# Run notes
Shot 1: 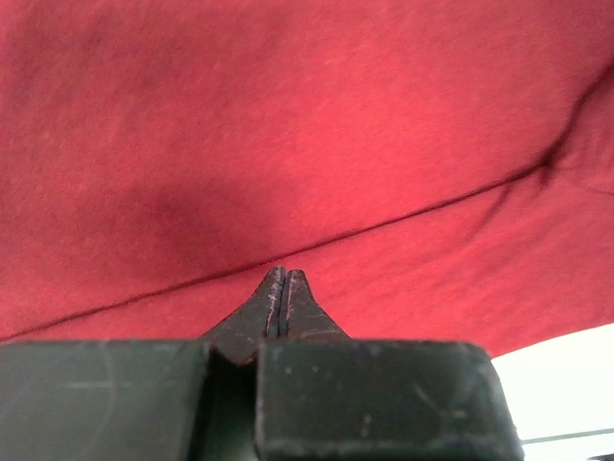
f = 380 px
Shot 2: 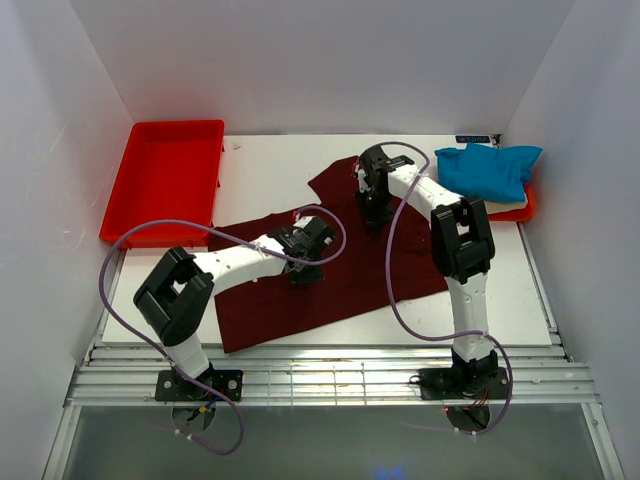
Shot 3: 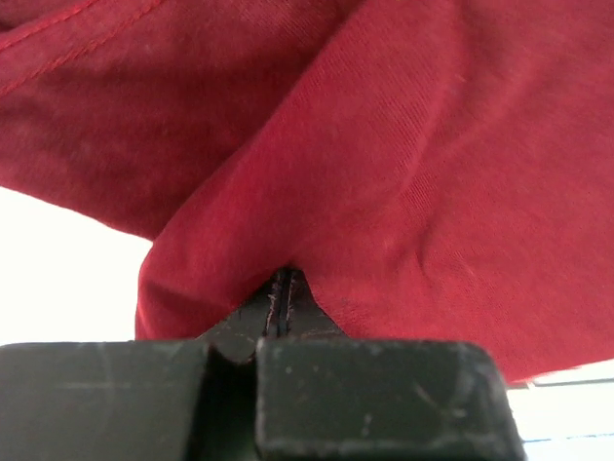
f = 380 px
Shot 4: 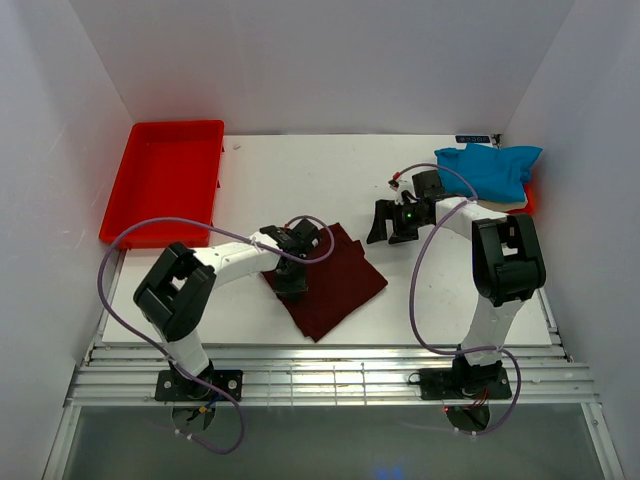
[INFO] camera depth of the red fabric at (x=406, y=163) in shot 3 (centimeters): 11.9
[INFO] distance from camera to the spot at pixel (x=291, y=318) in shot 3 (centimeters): 9.3
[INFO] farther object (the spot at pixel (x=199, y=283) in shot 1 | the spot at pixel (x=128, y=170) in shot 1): spot at pixel (x=199, y=283) in shot 1
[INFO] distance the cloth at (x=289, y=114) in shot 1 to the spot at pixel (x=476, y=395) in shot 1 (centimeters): 13.0
